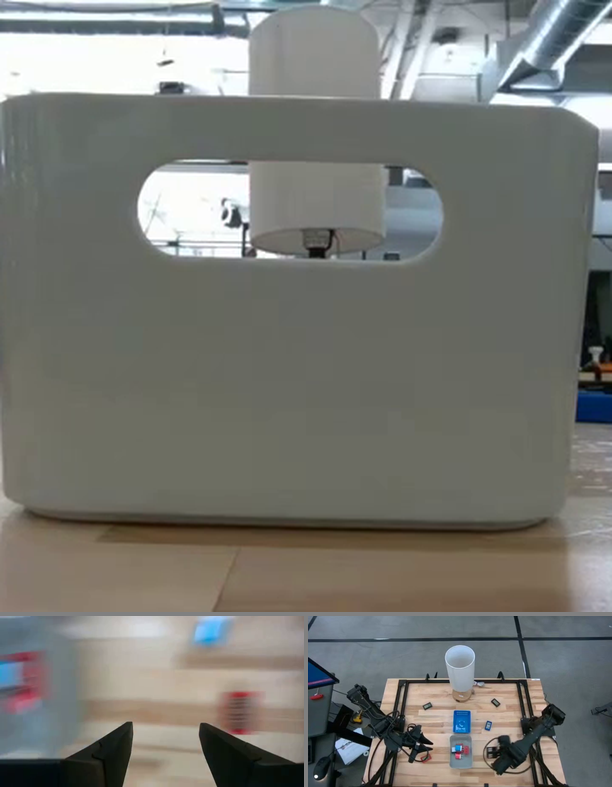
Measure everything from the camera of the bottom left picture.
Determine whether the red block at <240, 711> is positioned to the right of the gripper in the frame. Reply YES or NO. YES
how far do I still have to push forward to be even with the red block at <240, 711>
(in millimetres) 116 mm
